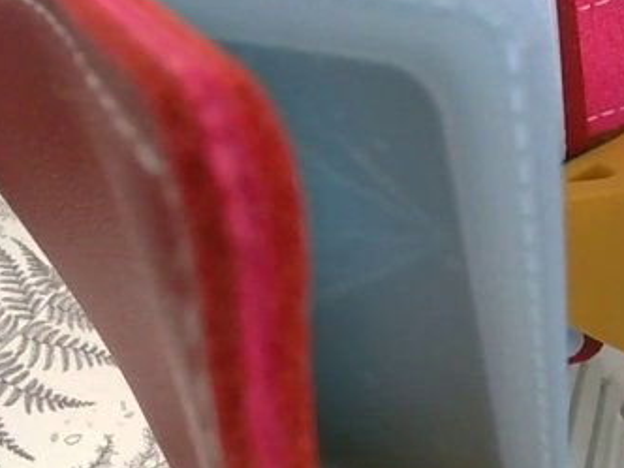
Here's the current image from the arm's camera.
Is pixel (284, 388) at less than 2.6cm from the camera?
No
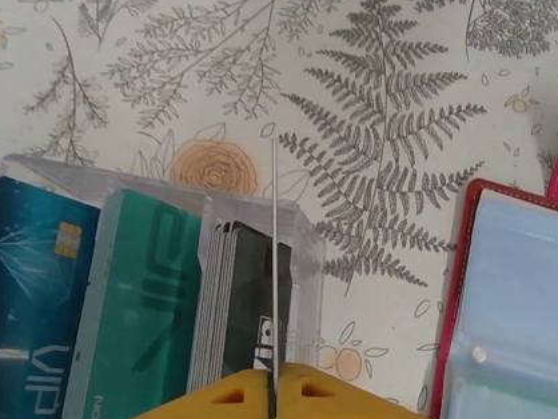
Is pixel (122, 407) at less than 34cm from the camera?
Yes
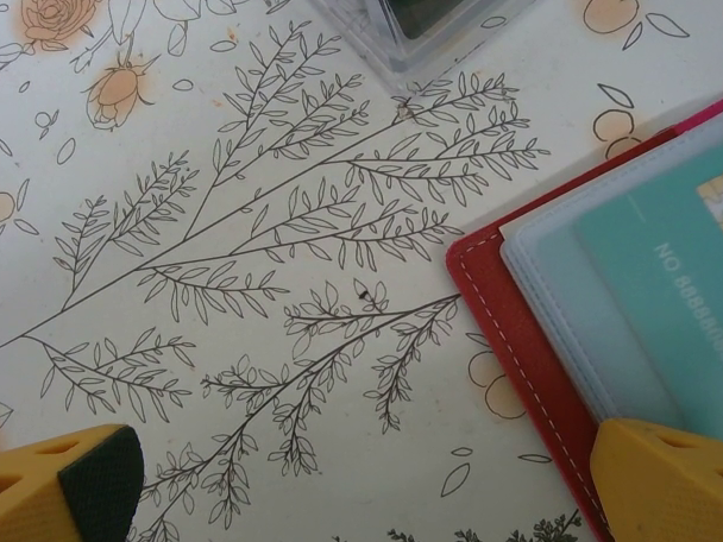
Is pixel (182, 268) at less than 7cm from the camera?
No
